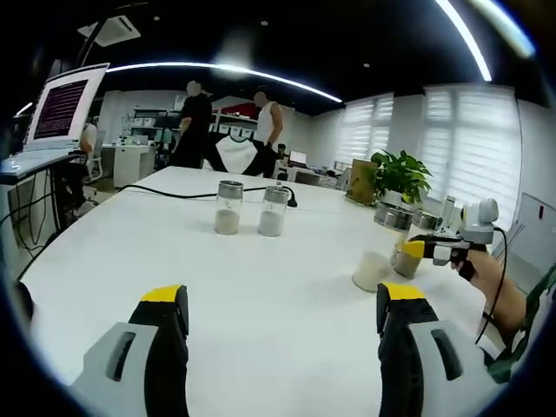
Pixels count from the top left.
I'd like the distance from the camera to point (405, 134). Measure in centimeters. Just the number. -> 222.9
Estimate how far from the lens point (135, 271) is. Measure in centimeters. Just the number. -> 15.2
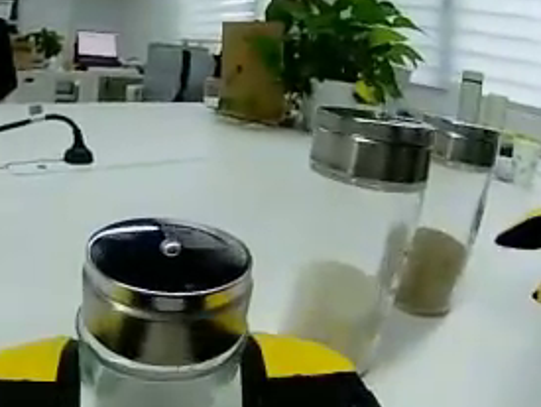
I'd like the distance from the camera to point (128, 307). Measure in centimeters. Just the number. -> 8.6
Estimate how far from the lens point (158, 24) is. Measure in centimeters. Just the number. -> 413.2
